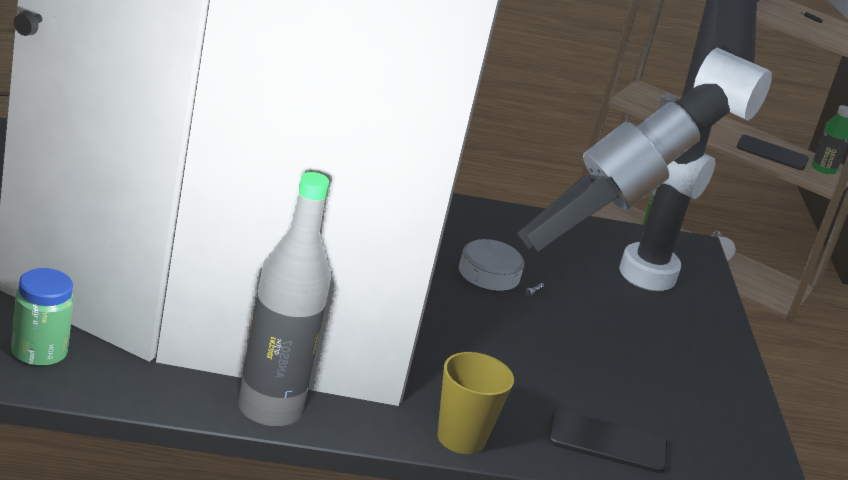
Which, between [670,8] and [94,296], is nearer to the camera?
[94,296]

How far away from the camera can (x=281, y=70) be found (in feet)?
5.67

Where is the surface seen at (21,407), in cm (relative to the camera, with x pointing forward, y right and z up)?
(180.1, -44.0, -18.3)

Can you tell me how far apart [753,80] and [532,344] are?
46.3cm

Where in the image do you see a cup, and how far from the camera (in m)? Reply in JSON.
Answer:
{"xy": [471, 400], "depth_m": 1.838}

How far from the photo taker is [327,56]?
1.72 m

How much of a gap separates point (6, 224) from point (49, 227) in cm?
6.3

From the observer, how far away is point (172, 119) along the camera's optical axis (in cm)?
176.1

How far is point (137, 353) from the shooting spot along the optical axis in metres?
1.92

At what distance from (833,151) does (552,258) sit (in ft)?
4.72

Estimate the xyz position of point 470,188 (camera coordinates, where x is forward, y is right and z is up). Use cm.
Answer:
(386.6, 10.9, 12.1)

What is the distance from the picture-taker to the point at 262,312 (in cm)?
179.8

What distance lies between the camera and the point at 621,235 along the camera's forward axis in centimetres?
241.8

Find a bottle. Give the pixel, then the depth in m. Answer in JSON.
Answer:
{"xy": [288, 315], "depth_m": 1.784}

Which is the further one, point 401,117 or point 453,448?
point 453,448

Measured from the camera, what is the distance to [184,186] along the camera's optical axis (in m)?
1.80

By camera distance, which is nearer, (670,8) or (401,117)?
(401,117)

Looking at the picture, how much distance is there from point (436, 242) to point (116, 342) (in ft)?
1.32

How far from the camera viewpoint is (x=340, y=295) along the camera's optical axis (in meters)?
1.87
